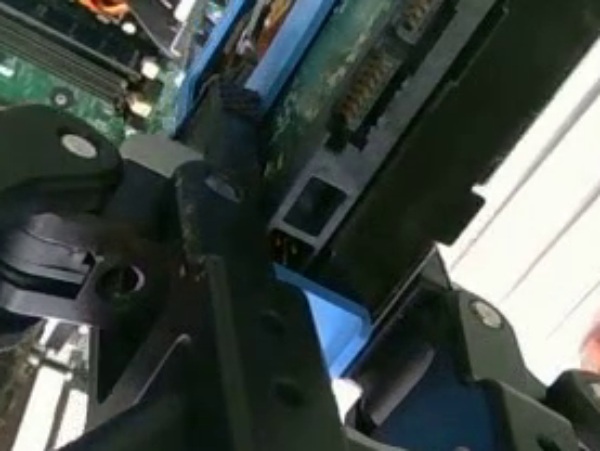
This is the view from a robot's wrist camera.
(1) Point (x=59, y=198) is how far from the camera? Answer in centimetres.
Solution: 10.5 cm
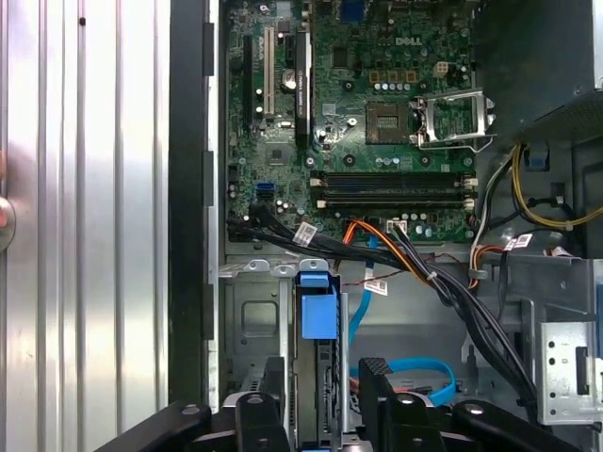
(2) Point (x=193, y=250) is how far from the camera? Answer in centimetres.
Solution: 20.7 cm
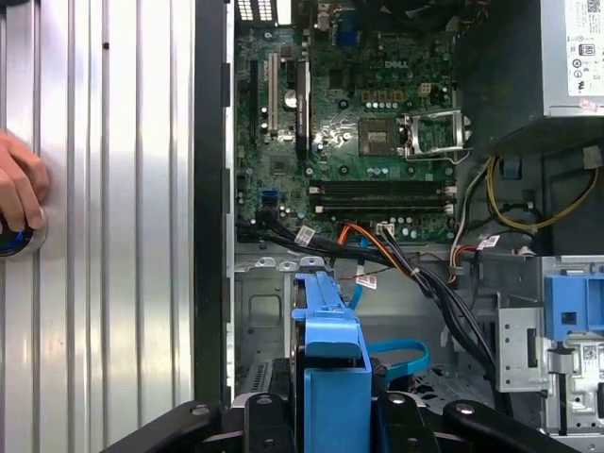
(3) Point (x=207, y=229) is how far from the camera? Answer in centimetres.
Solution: 25.6 cm
